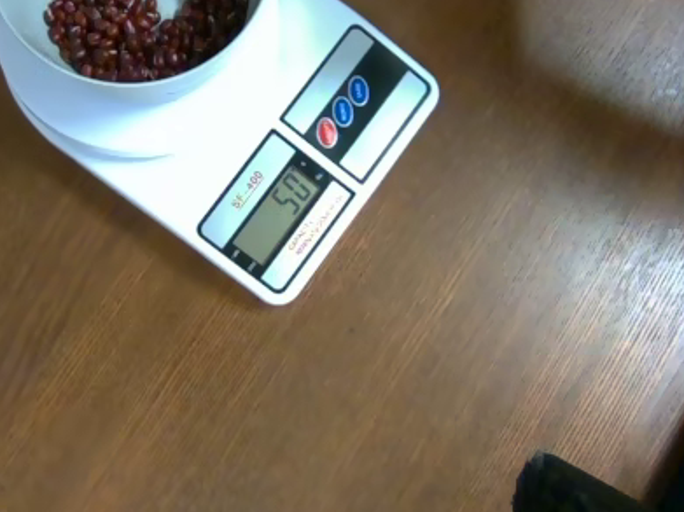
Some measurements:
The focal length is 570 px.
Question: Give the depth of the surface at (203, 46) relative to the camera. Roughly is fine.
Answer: 26 cm

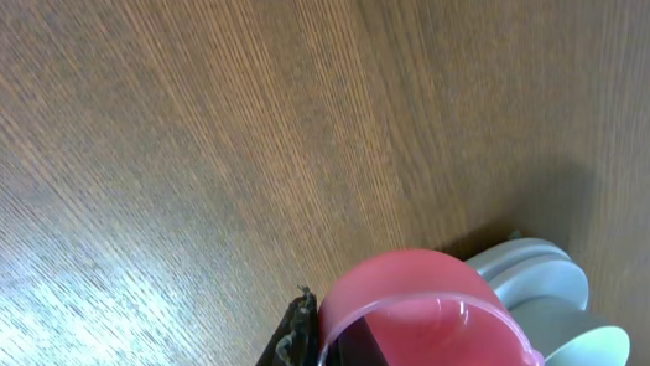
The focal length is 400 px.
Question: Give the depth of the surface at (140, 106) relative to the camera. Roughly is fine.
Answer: 19 cm

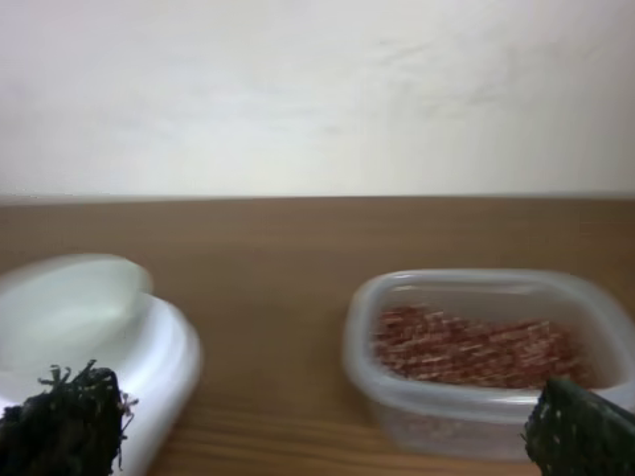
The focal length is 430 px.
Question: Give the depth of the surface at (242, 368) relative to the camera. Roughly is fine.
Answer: 34 cm

